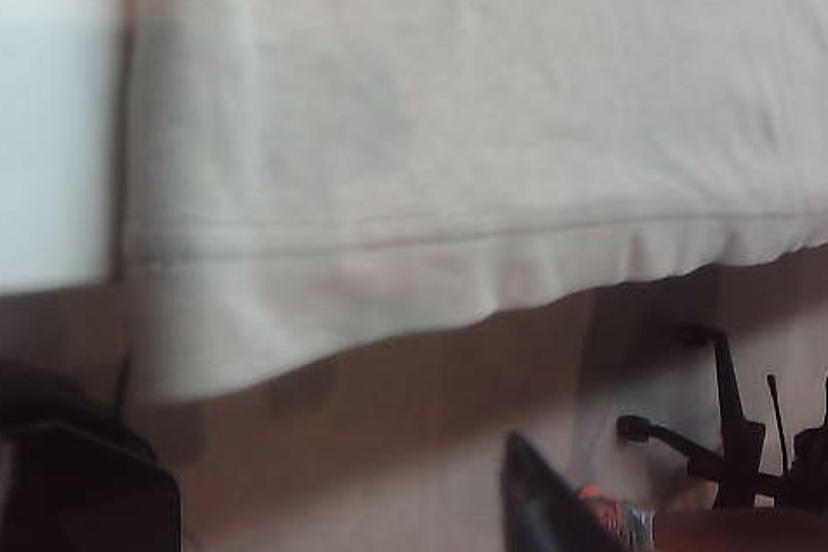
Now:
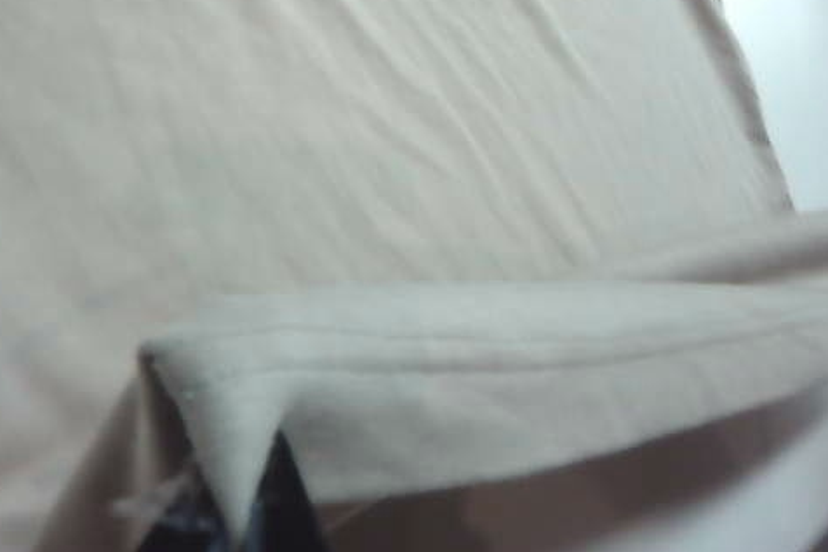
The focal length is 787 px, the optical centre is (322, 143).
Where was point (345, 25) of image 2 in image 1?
out of view
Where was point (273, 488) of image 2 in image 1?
on the gripper
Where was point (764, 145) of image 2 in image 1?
out of view
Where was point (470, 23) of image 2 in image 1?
out of view
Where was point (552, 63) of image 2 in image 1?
out of view
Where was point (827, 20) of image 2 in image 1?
out of view
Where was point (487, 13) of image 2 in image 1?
out of view
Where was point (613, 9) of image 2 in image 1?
out of view
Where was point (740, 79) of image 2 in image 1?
out of view
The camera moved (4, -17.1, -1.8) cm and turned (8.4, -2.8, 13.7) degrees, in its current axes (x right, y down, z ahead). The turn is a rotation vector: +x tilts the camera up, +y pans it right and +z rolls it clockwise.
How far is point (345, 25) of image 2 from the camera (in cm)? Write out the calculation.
Match in image 1: out of view, so can't triangulate
Estimated depth ≈ 29.6 cm
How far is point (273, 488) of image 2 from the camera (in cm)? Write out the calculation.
Match in image 1: it moves with the camera, so can't triangulate
Estimated depth ≈ 8.3 cm
